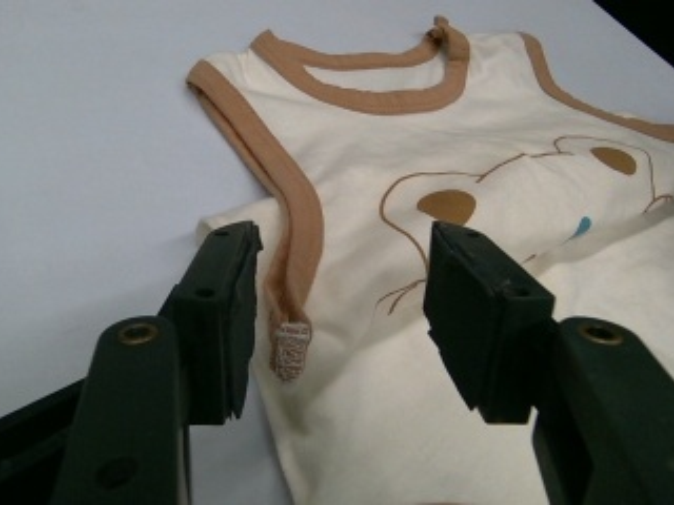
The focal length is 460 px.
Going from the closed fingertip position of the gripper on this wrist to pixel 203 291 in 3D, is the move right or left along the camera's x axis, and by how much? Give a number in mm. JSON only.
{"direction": "left", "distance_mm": 26}

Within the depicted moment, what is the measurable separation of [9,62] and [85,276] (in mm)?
105

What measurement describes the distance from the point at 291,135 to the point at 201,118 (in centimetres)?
3.9

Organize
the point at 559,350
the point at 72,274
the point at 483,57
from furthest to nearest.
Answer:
the point at 483,57
the point at 72,274
the point at 559,350

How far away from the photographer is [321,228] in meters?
0.153

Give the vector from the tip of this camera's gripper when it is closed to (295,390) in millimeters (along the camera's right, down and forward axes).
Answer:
(-16, 34, 23)

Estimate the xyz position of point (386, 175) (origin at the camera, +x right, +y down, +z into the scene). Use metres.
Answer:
(0.020, -0.031, 0.187)

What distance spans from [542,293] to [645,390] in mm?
21

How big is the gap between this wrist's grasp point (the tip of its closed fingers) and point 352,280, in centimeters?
3.5

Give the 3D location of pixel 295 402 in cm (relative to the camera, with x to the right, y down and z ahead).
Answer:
(-1.3, 4.6, 13.8)

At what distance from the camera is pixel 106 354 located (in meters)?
0.065

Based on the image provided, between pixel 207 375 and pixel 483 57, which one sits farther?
pixel 483 57

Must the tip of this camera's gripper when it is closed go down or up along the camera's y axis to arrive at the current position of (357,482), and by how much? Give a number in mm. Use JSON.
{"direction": "down", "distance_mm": 59}

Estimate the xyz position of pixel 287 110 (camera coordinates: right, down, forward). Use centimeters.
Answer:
(-2.3, -6.5, 20.7)

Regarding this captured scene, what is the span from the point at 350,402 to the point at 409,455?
24 millimetres

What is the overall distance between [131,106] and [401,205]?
0.381 feet

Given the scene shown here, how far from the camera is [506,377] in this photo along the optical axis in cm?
7.9

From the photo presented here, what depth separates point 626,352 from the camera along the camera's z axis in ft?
0.223

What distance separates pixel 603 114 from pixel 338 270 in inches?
8.26

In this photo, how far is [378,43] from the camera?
264 millimetres

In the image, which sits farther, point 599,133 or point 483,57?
point 483,57

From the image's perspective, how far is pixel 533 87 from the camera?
0.938 ft

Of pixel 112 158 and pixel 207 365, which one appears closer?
pixel 207 365

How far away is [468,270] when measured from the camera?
3.43 inches

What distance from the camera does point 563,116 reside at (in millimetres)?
272

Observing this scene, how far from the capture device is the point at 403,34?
0.278m

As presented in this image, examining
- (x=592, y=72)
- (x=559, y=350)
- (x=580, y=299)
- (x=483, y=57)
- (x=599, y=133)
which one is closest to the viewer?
(x=559, y=350)
